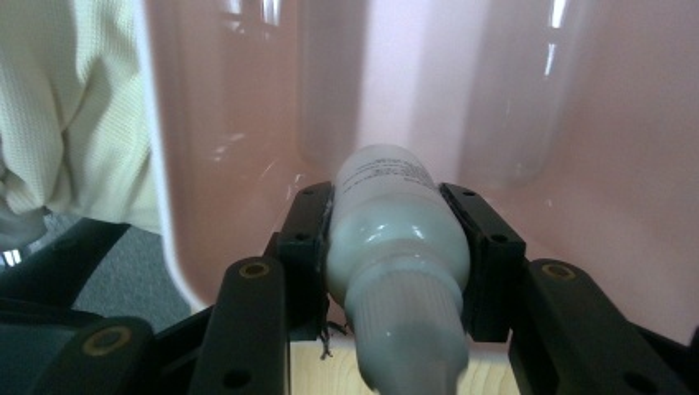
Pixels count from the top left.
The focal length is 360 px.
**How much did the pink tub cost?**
Can't tell from the photo.

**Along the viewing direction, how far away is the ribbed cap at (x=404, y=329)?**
It's 57 millimeters away.

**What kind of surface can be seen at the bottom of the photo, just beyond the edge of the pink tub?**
It is a pale surface with a wood-grain look.

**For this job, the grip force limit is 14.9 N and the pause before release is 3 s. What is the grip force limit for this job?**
The grip force limit is 14.9 N.

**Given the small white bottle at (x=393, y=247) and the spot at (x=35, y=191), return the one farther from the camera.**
Probably the spot at (x=35, y=191).

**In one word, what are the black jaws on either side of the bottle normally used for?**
Gripping

